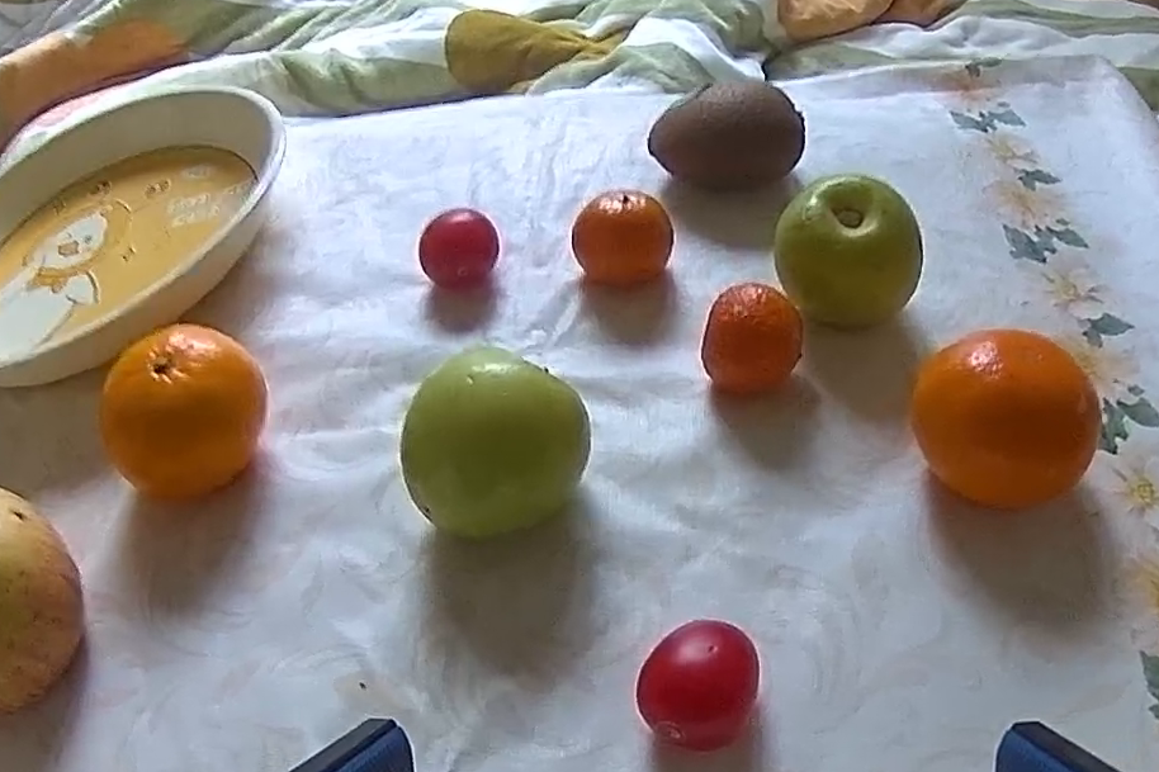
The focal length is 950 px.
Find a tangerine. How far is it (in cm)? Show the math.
Pixel: (1006, 416)
Edge pixels: (968, 334), (1044, 501)
Size in the image = √((1044 − 968)² + (501 − 334)²) = 183 px
Real size ≈ 5.4 cm
Depth = focal length × real size ÷ size in the image = 950 × 5.4 ÷ 183 = 28.0 cm
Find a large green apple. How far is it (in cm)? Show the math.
Pixel: (492, 451)
Edge pixels: (450, 531), (533, 364)
Size in the image = √((533 − 450)² + (531 − 364)²) = 186 px
Real size ≈ 5.2 cm
Depth = focal length × real size ÷ size in the image = 950 × 5.2 ÷ 186 = 26.6 cm
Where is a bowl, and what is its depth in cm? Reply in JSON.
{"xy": [112, 227], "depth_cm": 37.0}
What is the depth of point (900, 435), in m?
0.30
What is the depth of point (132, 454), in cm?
26.0
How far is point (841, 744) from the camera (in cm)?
23.8
